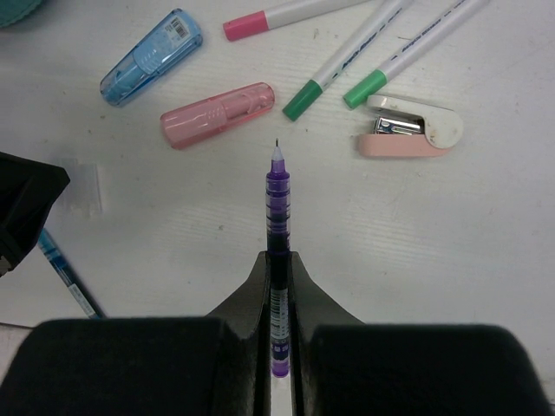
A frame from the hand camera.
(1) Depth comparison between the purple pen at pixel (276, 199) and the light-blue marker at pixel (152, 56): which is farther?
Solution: The light-blue marker.
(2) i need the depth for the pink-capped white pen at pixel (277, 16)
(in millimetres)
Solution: Approximately 234 millimetres.
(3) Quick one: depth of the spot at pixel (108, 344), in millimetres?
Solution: Approximately 33 millimetres.
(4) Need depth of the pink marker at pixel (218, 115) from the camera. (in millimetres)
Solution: Approximately 243 millimetres.
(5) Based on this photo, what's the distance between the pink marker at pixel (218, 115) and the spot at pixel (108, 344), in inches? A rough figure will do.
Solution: Approximately 9 inches.
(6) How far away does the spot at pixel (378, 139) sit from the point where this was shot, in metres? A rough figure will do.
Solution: Approximately 0.23 metres.
